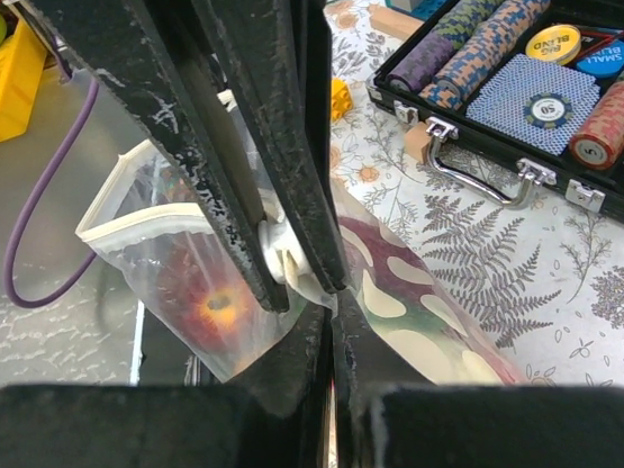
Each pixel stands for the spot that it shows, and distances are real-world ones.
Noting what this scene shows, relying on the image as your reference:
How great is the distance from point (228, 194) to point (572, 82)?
17.20 inches

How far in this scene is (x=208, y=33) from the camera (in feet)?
0.289

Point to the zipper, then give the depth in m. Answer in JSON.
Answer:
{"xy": [286, 249], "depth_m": 0.109}

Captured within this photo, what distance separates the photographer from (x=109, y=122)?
0.658 m

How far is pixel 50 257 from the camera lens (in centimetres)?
56.3

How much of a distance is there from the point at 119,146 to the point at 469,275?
1.502 ft

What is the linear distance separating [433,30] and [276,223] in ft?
1.494

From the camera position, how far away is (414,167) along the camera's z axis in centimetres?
47.3

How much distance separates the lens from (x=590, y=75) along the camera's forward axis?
1.408 ft

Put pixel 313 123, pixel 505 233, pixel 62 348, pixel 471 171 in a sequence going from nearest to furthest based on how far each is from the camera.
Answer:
1. pixel 313 123
2. pixel 505 233
3. pixel 471 171
4. pixel 62 348

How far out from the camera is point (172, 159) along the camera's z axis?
0.098 metres

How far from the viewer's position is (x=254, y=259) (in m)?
0.109

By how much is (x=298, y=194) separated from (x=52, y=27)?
0.052 metres

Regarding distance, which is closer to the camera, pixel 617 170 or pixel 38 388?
pixel 38 388

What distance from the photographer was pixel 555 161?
1.258ft

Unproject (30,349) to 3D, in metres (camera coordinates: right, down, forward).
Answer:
(-0.284, 0.117, 0.502)

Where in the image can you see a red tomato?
[210,306]

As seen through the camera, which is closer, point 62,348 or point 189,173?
point 189,173

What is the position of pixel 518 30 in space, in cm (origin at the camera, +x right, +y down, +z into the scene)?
(20.6, -20.2, 47.2)
